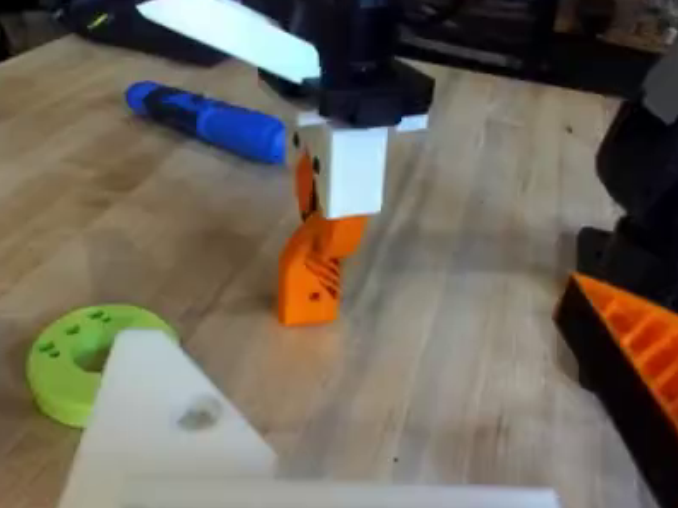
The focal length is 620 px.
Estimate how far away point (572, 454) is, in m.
0.357
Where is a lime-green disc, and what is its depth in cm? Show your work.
Pixel: (70, 346)
Edge pixels: (36, 403), (137, 308)
Size in pixels = √((137 - 36)² + (403 - 308)²) = 139 px
Actual size ≈ 8.4 cm
Depth = focal length · actual size / size in pixels = 620 · 8.4 / 139 = 37.5 cm
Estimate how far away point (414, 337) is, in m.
0.428
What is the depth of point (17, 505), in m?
0.308
